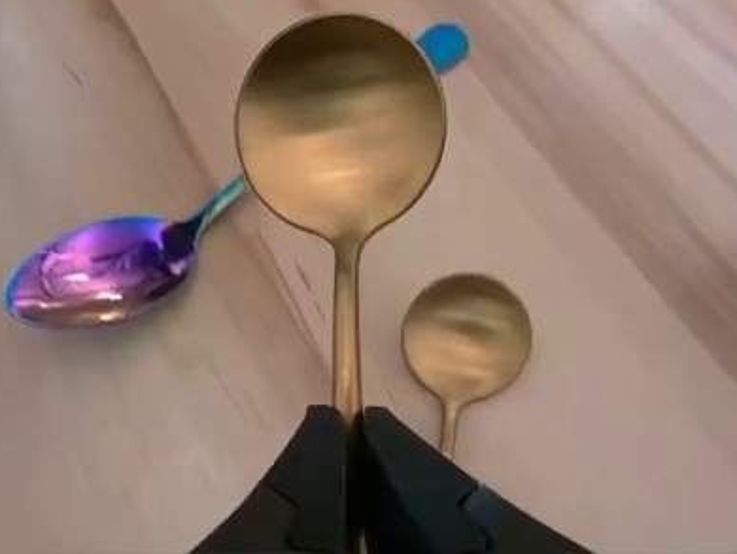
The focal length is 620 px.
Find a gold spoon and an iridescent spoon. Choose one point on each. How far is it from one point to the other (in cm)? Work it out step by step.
Gold spoon: at (465, 329), depth ~ 20.9 cm
Iridescent spoon: at (112, 265), depth ~ 21.3 cm
Offset across the image ~ 12.3 cm
Depth offset = 21.3 - 20.9 = 0.4 cm
Total distance = sqrt(offset across the image**2 + depth offset**2) = sqrt(12.3**2 + 0.4**2) = 12.3 cm
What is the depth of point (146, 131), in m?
0.259
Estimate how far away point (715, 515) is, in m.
0.191
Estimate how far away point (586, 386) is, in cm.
20.8
